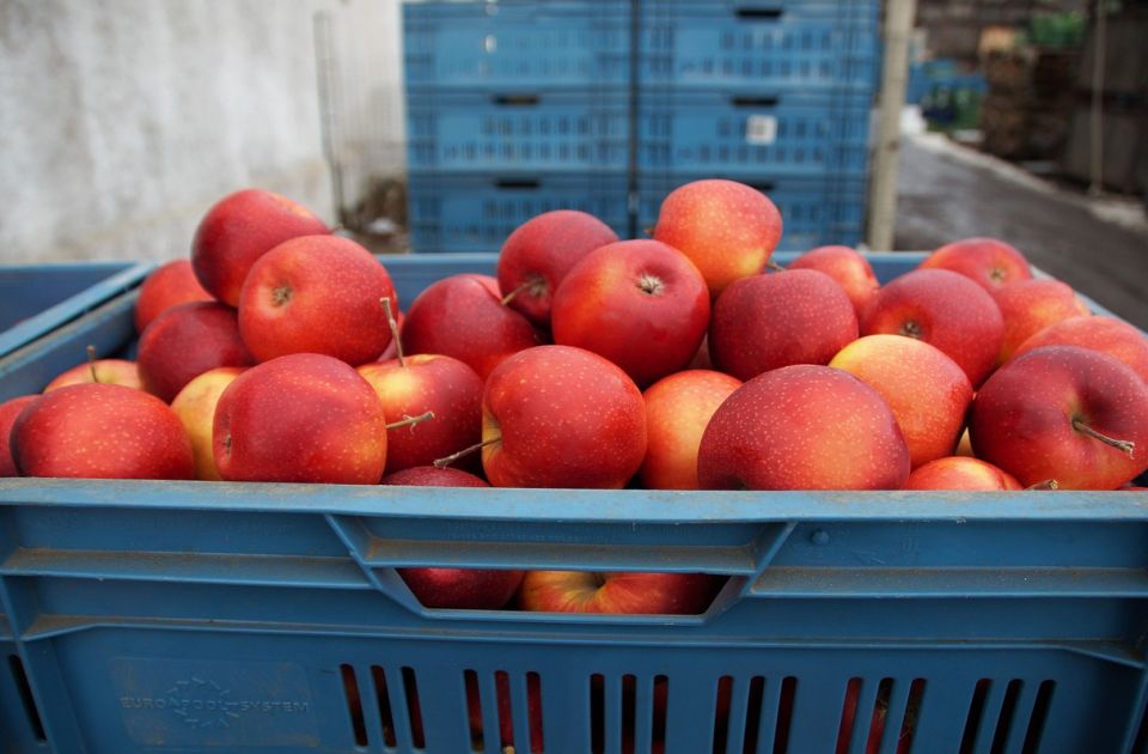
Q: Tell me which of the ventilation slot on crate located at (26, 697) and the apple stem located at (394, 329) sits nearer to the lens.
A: the ventilation slot on crate
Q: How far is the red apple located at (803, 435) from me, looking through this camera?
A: 0.445 m
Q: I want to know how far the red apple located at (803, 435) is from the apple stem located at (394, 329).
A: 0.180 m
